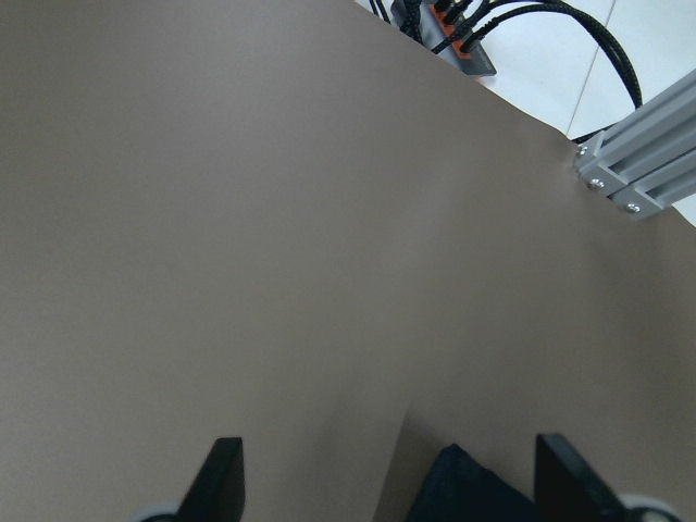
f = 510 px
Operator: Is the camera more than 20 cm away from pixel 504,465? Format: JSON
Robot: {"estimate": true}
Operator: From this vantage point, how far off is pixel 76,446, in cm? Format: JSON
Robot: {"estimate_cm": 22}
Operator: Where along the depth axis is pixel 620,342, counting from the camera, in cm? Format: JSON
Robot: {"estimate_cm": 34}
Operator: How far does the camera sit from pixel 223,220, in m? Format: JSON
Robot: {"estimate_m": 0.29}
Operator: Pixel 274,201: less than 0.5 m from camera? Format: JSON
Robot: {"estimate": true}
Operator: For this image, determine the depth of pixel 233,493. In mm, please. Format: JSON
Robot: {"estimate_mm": 125}
